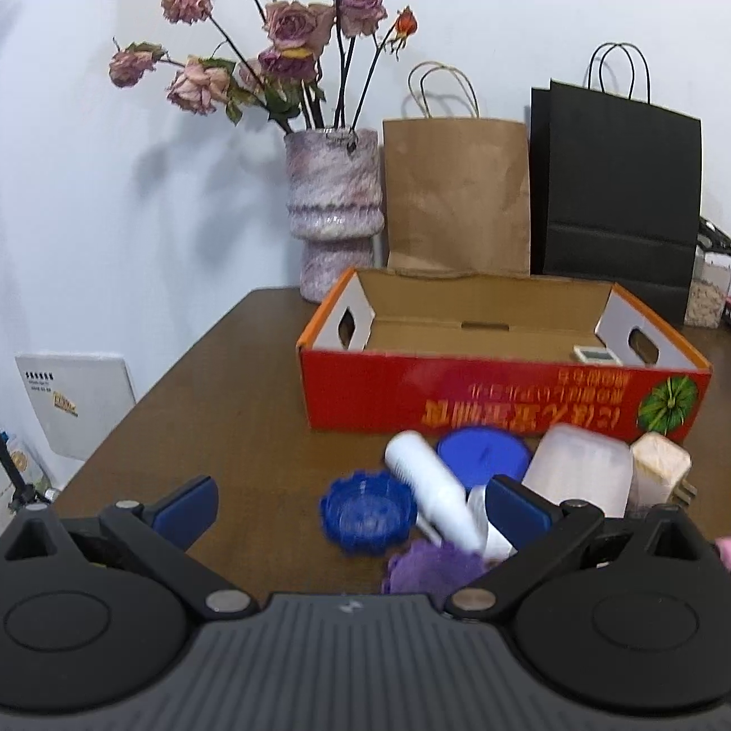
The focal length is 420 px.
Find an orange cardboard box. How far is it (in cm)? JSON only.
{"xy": [465, 333], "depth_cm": 47.7}
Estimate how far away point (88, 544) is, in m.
0.078
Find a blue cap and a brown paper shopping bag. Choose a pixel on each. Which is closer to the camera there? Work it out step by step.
Blue cap: pixel (369, 511), depth ≈ 22.5 cm
Brown paper shopping bag: pixel (456, 176), depth ≈ 51.5 cm
Compare the depths: 22.5 < 51.5
Closer to the camera: blue cap
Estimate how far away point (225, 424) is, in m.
0.336
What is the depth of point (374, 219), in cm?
53.1
